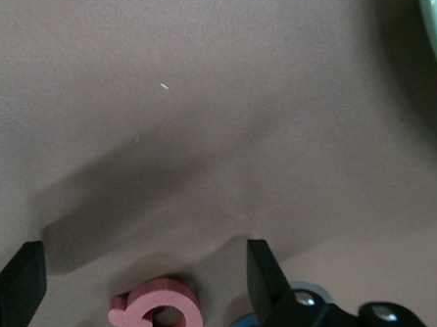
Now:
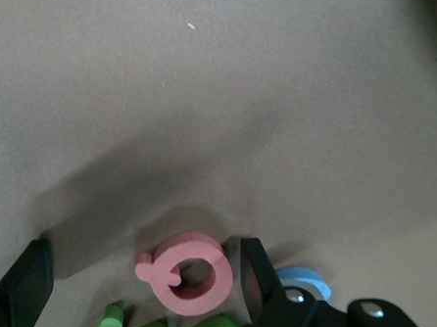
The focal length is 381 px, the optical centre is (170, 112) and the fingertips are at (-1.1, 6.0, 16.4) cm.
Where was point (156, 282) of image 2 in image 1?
out of view
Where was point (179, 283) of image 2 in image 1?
out of view
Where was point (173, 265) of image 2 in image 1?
[145, 312]
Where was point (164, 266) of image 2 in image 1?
[136, 313]
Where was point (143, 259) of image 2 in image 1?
[117, 304]
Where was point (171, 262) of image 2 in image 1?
[143, 309]
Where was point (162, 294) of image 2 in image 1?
out of view
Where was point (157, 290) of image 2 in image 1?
out of view
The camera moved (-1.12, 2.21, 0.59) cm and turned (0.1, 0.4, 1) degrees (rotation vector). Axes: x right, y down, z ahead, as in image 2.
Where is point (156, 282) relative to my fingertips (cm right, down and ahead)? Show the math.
Same point in image 1: out of view, so can't triangulate
Depth by eye: about 14.8 cm
Right of the camera = (x - centre x) * depth / focal length = (156 - 170) * 14.8 / 381 = -0.5 cm
Down from the camera = (y - centre y) * depth / focal length = (282 - 112) * 14.8 / 381 = 6.6 cm
From the fingertips = (right, down, depth) - fingertips = (-0.5, 6.6, 14.8) - (-1.1, 6.0, 16.4) = (0.6, 0.6, -1.6) cm
Is that point where the fingertips would close? yes
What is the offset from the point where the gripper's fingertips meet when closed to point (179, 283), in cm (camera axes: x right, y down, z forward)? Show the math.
Same point in image 1: out of view, so can't triangulate
Depth by eye: about 14.9 cm
Right of the camera = (x - centre x) * depth / focal length = (179 - 170) * 14.9 / 381 = 0.4 cm
Down from the camera = (y - centre y) * depth / focal length = (283 - 112) * 14.9 / 381 = 6.7 cm
From the fingertips = (right, down, depth) - fingertips = (0.4, 6.7, 14.9) - (-1.1, 6.0, 16.4) = (1.5, 0.7, -1.5) cm
Is that point where the fingertips would close? yes
